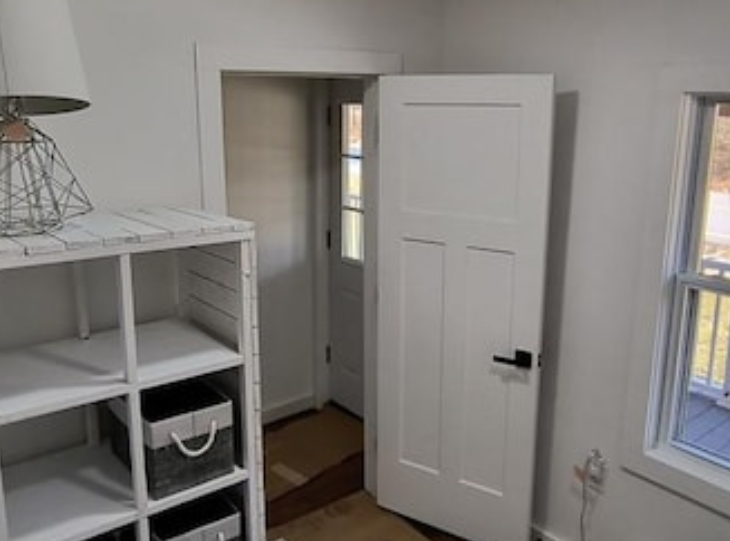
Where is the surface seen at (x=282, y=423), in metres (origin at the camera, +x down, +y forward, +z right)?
(0.88, 3.79, -0.48)

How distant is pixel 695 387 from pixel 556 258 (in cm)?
70

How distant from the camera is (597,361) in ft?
8.00

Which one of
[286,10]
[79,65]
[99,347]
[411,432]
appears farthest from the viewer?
[411,432]

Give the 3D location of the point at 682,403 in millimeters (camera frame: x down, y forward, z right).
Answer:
(477, 2342, 1159)

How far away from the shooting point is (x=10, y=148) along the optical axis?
178cm

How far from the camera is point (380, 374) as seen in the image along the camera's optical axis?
292 cm

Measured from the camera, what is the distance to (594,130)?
230cm

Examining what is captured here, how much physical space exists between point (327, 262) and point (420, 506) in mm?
1469

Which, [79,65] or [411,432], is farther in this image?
[411,432]

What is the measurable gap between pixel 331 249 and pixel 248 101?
0.97 metres

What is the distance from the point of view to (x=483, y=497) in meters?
2.75

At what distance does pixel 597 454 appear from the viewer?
2493mm

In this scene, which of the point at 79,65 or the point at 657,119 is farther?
the point at 657,119

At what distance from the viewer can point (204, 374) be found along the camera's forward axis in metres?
1.91

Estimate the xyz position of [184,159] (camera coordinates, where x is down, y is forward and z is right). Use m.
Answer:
(-0.38, 2.15, -0.61)

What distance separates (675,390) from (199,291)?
67.2 inches

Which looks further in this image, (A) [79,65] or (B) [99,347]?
(B) [99,347]

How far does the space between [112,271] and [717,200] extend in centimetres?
203

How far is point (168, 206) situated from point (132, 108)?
335 mm

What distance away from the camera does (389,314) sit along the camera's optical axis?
2814 millimetres

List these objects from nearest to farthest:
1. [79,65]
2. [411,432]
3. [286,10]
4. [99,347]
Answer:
1. [79,65]
2. [99,347]
3. [286,10]
4. [411,432]

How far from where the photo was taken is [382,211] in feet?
8.91
